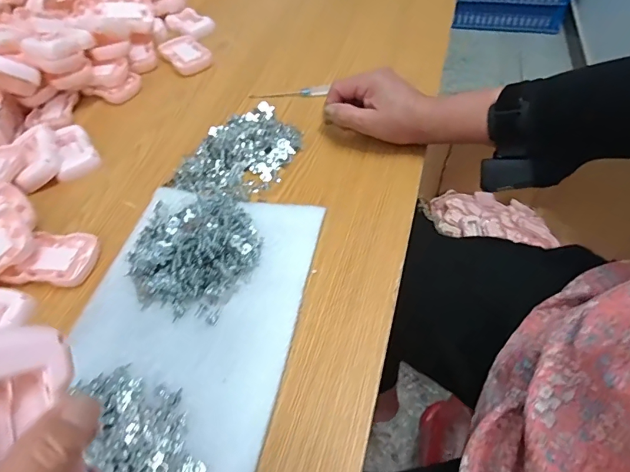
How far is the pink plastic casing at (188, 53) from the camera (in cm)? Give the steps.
Opposite edges: (169, 39), (202, 71)
Actual span ≈ 6.8 cm
Apparent span = √((202 - 169)² + (71 - 39)²) = 46 px
Focal length ≈ 420 px
Distance from the camera = focal length · actual span / apparent span = 420 · 6.8 / 46 = 62.1 cm
